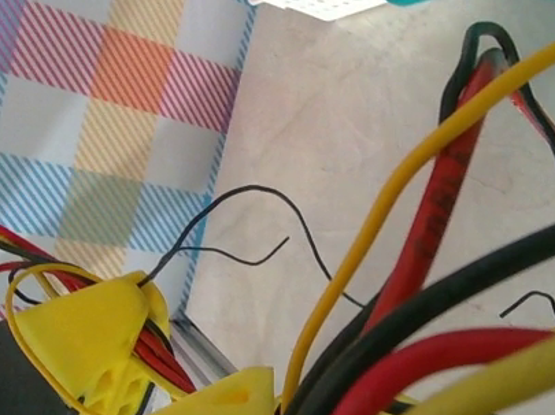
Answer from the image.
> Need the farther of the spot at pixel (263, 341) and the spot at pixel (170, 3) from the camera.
the spot at pixel (170, 3)
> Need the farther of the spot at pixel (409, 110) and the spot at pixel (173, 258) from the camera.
the spot at pixel (173, 258)
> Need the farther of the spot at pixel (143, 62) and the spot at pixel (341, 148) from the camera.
the spot at pixel (143, 62)
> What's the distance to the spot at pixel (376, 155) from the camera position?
41.0 cm
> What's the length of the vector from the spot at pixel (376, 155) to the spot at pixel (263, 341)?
20.9 cm
